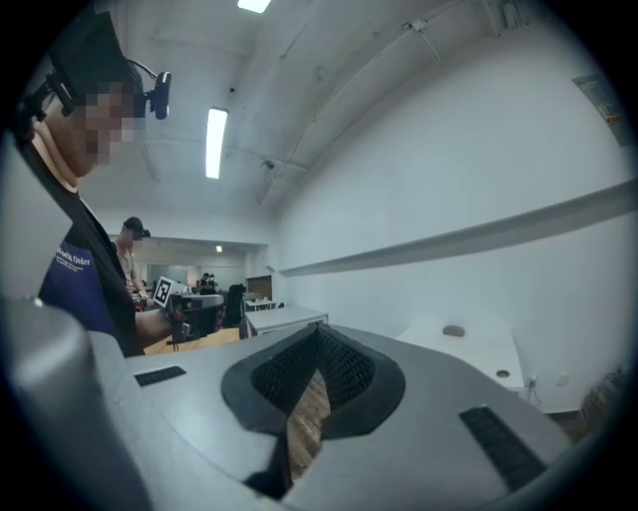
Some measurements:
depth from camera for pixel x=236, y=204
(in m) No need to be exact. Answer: 3.42
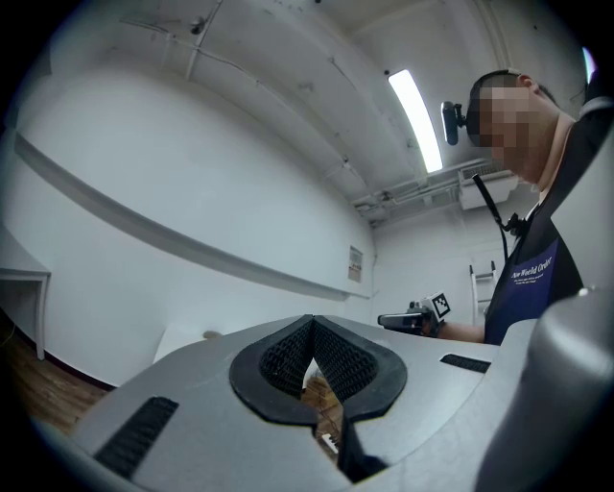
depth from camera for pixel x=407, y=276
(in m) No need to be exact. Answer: 2.44
